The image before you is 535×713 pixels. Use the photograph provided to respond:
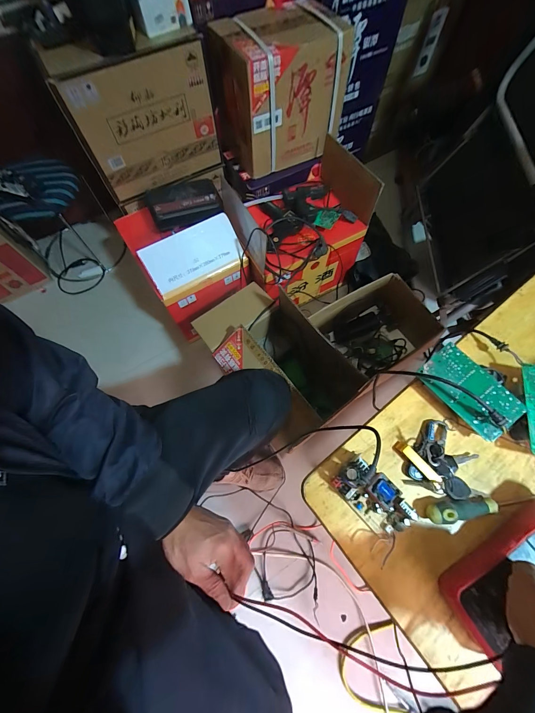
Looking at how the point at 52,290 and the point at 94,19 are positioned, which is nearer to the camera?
the point at 94,19

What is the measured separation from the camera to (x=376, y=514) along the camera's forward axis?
0.35 meters

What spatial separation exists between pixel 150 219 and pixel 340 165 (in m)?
0.63

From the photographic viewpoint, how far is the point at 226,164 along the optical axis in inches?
37.58

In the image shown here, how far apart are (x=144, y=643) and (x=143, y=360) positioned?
804 mm

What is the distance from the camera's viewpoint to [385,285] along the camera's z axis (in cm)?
93.2

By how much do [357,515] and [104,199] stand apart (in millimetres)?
1304

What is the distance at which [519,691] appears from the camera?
18.3 centimetres

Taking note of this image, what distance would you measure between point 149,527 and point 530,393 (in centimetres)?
54.3

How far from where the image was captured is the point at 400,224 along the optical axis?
4.072 feet

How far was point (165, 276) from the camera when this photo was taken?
784 millimetres

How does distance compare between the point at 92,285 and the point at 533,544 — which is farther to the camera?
the point at 92,285

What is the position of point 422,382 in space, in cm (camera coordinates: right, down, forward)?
(22.9, 3.8, 41.8)

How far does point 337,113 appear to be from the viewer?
0.89m

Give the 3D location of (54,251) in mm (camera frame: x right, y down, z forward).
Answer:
(-899, -445, 1194)

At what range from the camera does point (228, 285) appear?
2.989ft

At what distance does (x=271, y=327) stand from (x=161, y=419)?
1.520 feet

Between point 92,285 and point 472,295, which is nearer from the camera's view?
point 472,295

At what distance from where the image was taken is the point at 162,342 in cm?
107.0

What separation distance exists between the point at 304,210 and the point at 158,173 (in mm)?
467

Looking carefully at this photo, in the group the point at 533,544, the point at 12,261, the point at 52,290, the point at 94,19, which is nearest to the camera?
the point at 533,544

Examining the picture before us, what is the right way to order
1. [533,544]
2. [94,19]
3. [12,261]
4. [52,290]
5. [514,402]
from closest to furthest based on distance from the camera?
[533,544] < [514,402] < [94,19] < [12,261] < [52,290]

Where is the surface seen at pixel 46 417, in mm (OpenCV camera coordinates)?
(-249, 69, 318)
